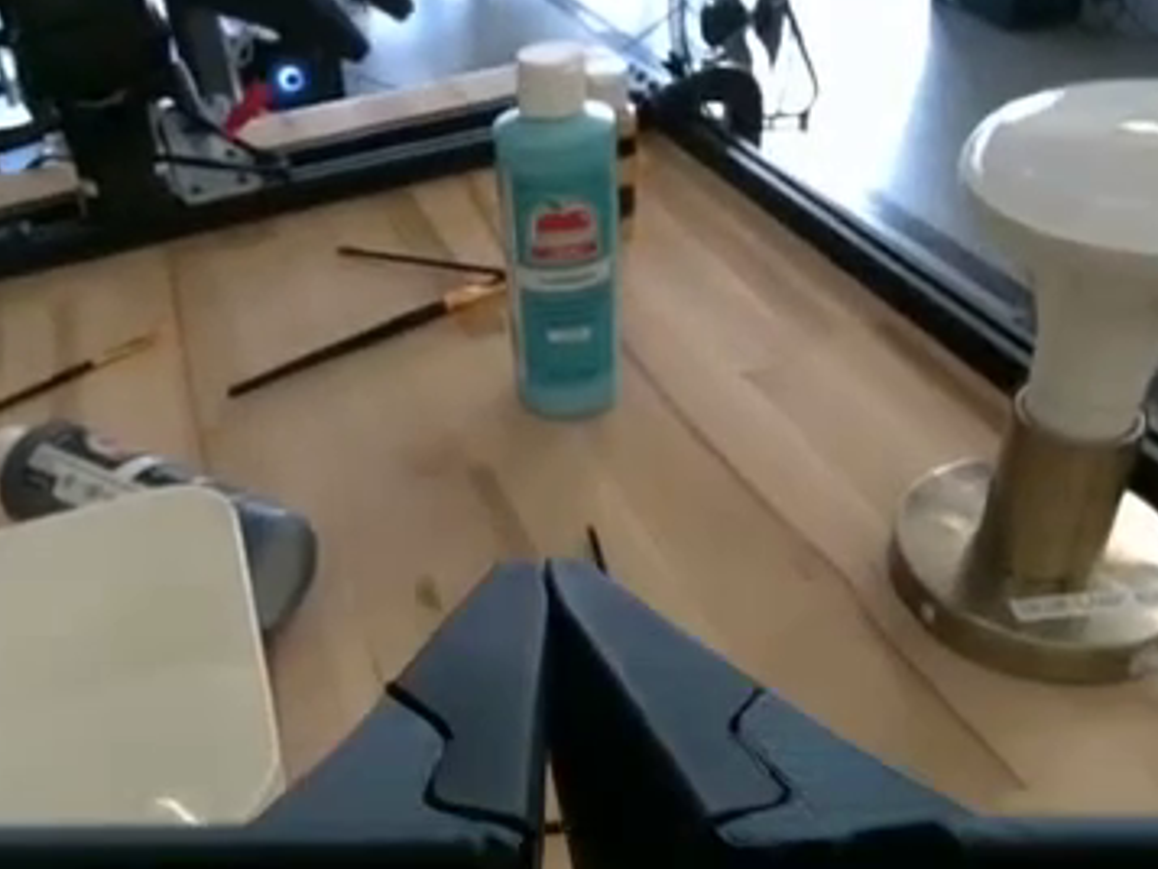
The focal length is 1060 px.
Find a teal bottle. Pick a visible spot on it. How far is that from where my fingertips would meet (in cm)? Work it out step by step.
Where the fingertips would meet: pixel (565, 612), depth ≈ 10.9 cm
Teal bottle: pixel (556, 134), depth ≈ 41.4 cm
Forward = object depth − fingertip depth = 41.4 − 10.9 = 30.5 cm
Right of the fingertips ≈ 2.6 cm
Down from the fingertips ≈ -13.5 cm
Distance = √(forward² + right² + down²) = √(30.5² + 2.6² + (-13.5)²) = 33.5 cm
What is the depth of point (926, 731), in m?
0.34
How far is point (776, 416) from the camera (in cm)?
47.6
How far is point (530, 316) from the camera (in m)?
0.46
